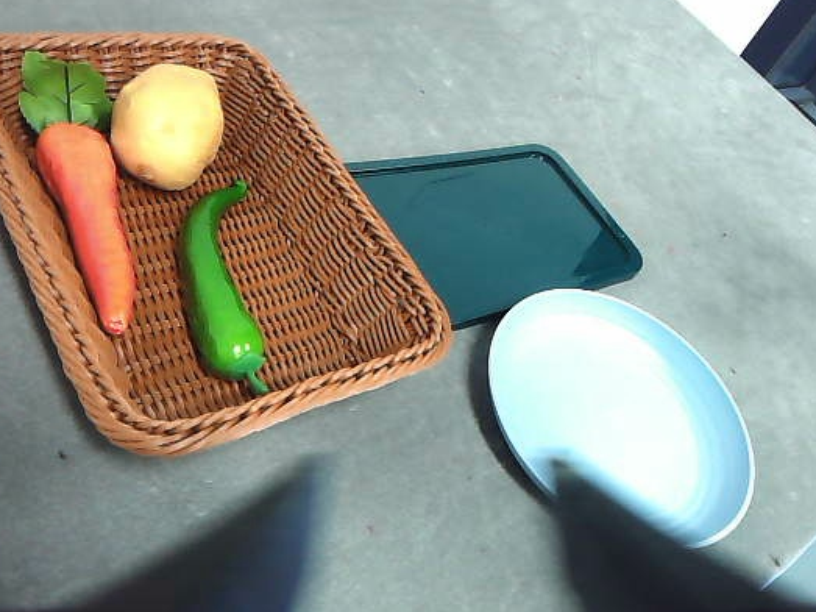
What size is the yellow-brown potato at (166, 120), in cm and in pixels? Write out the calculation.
True size ≈ 8.1 cm
Endpoints: (166, 64), (166, 189)
Size in pixels = 189 − 64 = 125 px
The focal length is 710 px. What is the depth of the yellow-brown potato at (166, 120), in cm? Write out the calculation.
Distance from the camera = focal length × true size / size in pixels = 710 × 8.1 / 125 = 46.0 cm
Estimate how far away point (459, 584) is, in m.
0.38
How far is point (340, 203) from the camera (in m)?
0.45
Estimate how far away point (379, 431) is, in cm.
42.1
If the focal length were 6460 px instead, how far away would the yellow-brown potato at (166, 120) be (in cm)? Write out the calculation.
Distance from the camera = focal length × true size / size in pixels = 6460 × 8.1 / 125 = 418.6 cm
